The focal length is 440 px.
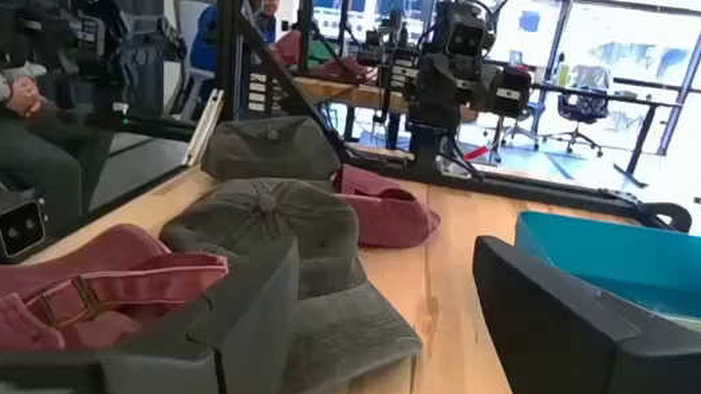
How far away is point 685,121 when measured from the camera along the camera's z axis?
356.9 cm

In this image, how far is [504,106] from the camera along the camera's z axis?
56.8 centimetres

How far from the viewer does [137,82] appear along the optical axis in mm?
910

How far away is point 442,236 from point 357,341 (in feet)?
0.921

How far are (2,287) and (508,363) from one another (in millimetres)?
392

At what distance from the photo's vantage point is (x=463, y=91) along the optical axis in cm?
56.4

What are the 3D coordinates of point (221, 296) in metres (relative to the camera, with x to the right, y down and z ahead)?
(-0.022, 0.017, 0.073)

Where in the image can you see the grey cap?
(290, 229)

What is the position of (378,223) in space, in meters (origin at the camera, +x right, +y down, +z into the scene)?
(0.032, 0.030, 0.503)

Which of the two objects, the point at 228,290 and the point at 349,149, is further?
the point at 349,149

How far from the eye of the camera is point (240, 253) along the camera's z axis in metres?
0.407

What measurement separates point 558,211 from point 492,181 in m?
0.123

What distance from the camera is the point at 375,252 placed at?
50.5 centimetres

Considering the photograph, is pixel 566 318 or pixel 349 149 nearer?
pixel 566 318

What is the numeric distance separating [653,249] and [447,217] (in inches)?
9.87

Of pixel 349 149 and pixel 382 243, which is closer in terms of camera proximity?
pixel 382 243

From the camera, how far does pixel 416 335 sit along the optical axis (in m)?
0.349

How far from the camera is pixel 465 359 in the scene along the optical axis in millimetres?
352
